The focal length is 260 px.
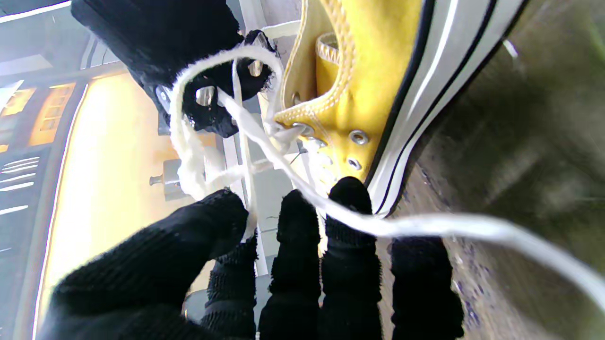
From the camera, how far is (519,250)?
0.093 metres

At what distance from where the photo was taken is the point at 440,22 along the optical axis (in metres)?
0.069

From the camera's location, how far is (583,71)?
6.4 centimetres

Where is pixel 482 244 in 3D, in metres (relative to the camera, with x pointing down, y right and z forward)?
(0.026, 0.082, 0.111)

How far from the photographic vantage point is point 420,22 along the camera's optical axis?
70mm

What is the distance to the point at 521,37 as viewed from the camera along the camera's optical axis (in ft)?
0.254

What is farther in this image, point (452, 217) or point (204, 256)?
point (452, 217)

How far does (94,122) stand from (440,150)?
0.701 m

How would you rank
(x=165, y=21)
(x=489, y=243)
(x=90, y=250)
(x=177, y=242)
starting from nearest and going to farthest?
1. (x=177, y=242)
2. (x=489, y=243)
3. (x=165, y=21)
4. (x=90, y=250)

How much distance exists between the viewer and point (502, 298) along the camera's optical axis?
4.12 inches

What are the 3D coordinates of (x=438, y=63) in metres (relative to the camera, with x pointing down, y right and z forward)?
(-0.037, 0.046, 0.080)

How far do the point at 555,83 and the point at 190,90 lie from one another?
7.03 inches

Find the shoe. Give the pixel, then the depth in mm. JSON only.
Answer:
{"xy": [359, 86], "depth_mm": 93}

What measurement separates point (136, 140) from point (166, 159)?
8.7cm

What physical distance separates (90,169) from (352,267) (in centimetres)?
62.1

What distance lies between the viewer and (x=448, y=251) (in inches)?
5.31

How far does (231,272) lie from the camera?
0.343 feet

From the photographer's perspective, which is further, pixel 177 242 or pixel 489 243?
pixel 489 243
